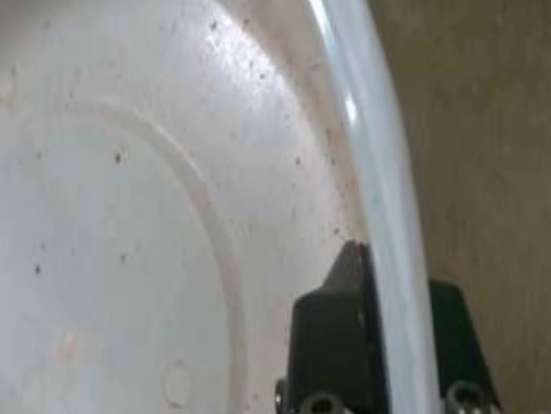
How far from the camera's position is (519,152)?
605mm

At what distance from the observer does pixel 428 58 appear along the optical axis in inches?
24.81

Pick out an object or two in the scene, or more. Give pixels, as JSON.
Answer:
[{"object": "white container", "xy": [49, 273]}]

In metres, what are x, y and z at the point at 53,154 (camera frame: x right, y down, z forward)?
(-0.076, -0.013, 0.200)

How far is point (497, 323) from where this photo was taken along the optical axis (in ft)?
2.10

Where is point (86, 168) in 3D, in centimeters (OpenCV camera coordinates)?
(-6.4, -1.0, 19.7)

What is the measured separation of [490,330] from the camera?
640 mm

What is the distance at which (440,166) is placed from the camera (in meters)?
0.64

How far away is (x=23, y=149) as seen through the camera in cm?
20.2

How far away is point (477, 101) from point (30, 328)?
536 millimetres

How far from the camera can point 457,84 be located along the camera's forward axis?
622 mm

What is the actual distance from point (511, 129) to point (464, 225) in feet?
0.32

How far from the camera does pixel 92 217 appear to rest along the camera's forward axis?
0.20m
